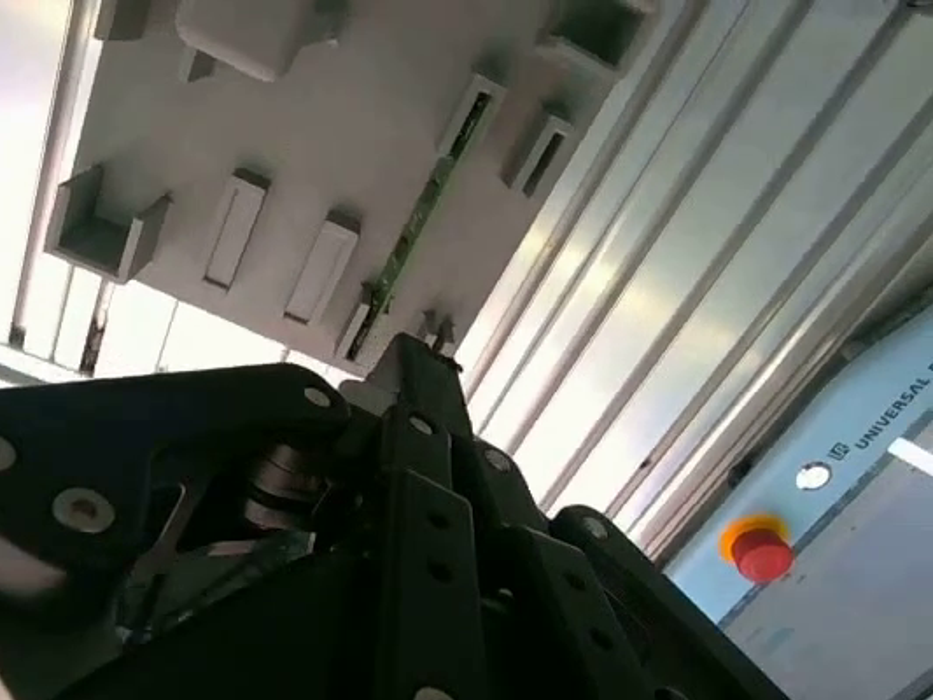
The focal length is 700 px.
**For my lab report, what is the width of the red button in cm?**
3.0 centimeters

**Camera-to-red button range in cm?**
36.9 centimeters

